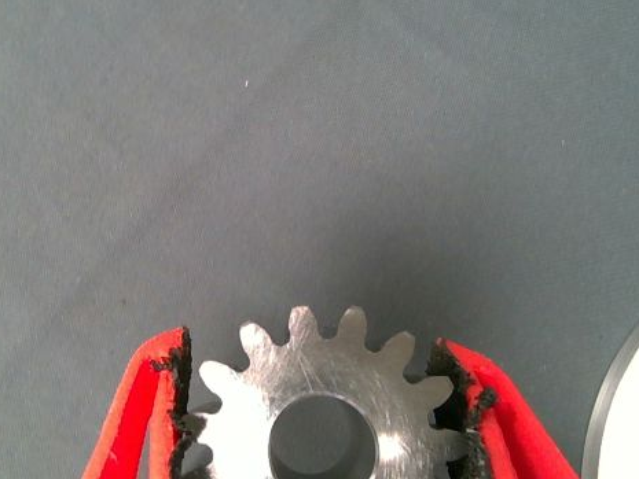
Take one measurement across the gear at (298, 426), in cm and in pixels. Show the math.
Physical size ≈ 3.3 cm
Opposite edges: (201, 426), (430, 426)
Size in the image = 430 − 201 = 229 px
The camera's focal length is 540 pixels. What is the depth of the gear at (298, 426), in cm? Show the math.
Depth = focal length × physical size ÷ size in the image = 540 × 3.3 ÷ 229 = 7.8 cm
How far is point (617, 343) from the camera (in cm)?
13.0
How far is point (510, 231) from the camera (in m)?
0.137
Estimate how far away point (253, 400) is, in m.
0.077
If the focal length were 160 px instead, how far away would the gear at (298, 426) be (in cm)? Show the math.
Depth = focal length × physical size ÷ size in the image = 160 × 3.3 ÷ 229 = 2.3 cm
